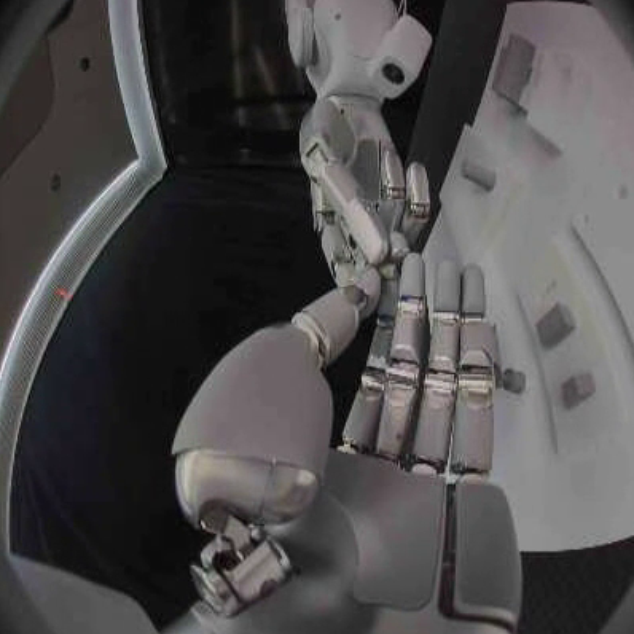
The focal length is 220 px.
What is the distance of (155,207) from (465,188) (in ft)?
5.677

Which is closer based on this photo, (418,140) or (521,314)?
(521,314)

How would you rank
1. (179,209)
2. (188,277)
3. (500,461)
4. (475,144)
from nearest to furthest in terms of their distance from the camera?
(500,461)
(475,144)
(188,277)
(179,209)

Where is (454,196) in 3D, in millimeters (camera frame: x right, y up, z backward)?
(195, 141, -251)

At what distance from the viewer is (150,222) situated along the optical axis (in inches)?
44.61

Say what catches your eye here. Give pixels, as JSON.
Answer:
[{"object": "board", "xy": [615, 440]}]

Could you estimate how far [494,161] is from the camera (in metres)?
0.164

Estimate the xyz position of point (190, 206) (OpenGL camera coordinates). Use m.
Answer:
(-0.826, 0.577, -1.196)

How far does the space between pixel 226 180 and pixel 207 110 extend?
438 millimetres

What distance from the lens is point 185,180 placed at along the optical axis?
134.1cm

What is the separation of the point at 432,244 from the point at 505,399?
281 mm

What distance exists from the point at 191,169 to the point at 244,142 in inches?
20.84

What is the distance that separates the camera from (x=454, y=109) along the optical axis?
279 mm

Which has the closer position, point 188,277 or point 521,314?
point 521,314

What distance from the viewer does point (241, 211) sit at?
46.18 inches

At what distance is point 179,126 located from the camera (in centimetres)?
118.3

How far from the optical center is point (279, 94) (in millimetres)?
1017

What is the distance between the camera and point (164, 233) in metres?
1.082
